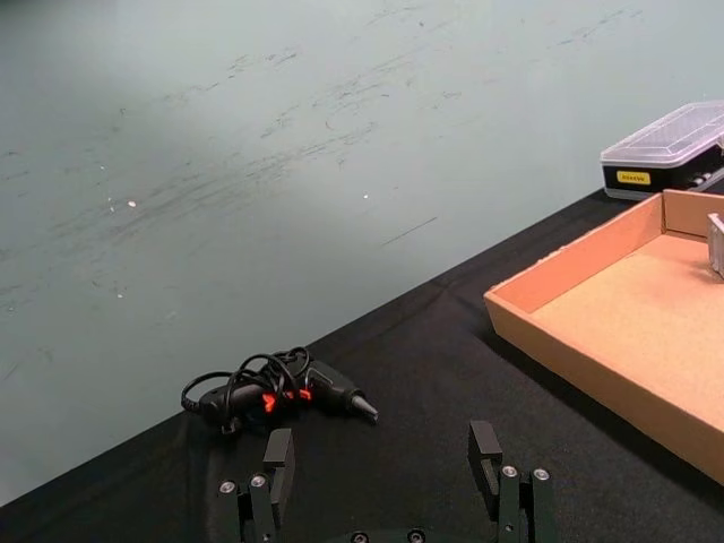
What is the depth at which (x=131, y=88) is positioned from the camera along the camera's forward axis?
23.04 inches

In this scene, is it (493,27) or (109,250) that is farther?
(493,27)

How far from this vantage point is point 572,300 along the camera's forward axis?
1.200 ft

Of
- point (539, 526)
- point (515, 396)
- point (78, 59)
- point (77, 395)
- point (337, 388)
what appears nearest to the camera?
point (539, 526)

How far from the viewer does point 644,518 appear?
20.8 cm

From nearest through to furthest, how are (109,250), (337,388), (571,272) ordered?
(337,388)
(571,272)
(109,250)

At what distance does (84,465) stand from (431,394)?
33.9 centimetres

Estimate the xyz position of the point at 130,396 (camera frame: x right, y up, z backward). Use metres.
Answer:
(-0.373, -0.211, -0.708)

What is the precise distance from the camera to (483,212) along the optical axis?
805mm

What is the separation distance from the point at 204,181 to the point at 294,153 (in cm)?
13.9

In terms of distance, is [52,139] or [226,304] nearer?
[52,139]

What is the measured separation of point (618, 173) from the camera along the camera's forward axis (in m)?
0.48

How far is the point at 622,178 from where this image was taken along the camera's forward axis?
476mm

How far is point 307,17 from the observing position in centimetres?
62.2

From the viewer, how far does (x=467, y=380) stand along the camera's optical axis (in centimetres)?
33.3

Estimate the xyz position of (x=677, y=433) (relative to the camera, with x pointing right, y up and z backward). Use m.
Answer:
(0.156, -0.084, -0.220)

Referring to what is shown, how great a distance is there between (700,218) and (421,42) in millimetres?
475

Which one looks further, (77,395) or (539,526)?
(77,395)

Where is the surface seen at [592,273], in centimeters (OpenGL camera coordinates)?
(19.8, -0.7, -38.4)

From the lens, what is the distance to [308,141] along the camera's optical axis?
2.209ft

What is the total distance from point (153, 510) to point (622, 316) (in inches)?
14.97

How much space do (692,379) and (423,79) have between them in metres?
0.57

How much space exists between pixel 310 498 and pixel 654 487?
197mm
